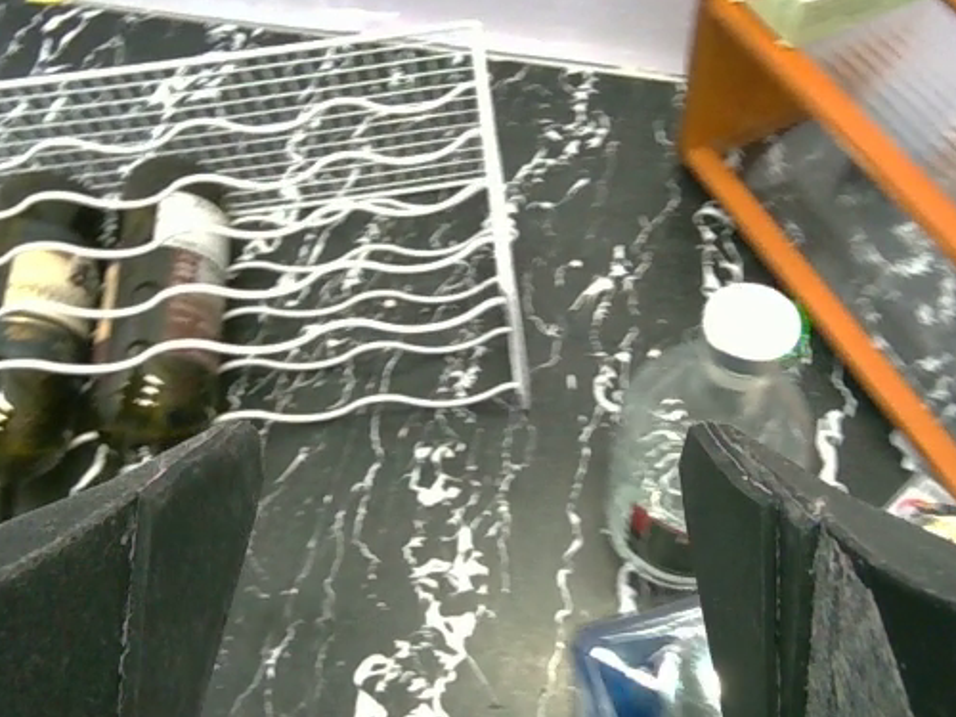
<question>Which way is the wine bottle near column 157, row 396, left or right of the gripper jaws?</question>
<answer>For the wine bottle near column 157, row 396, it's left.</answer>
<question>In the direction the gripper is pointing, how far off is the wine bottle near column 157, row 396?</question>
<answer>Roughly 21.3 centimeters.</answer>
